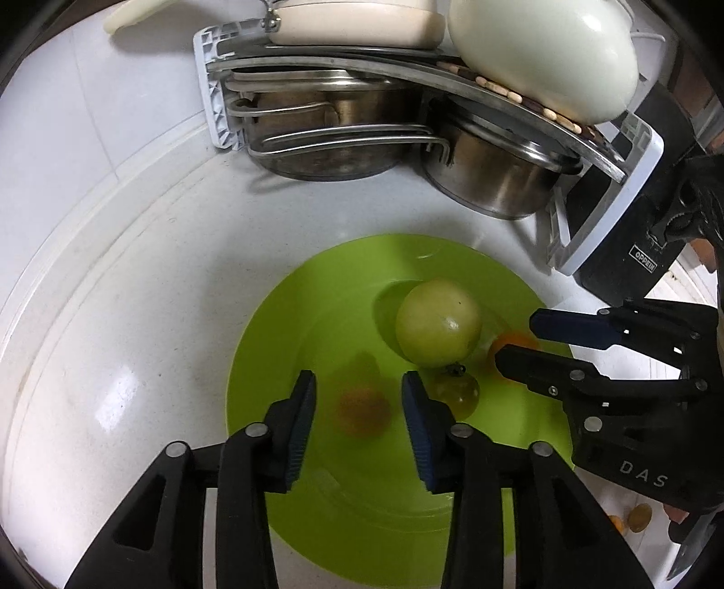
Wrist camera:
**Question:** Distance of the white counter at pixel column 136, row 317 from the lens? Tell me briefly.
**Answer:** 16.6 centimetres.

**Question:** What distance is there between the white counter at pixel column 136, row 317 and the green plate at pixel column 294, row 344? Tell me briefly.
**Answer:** Best guess: 13.8 centimetres.

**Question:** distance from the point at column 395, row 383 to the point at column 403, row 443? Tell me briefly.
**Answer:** Best guess: 3.5 centimetres.

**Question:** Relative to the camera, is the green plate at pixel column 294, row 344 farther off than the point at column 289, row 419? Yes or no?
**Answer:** yes

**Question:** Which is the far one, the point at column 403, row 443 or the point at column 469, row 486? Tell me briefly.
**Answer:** The point at column 403, row 443, I'd say.

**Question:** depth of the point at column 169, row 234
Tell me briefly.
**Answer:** Roughly 21.0 centimetres.

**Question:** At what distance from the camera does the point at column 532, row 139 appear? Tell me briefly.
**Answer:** About 16.6 centimetres from the camera.

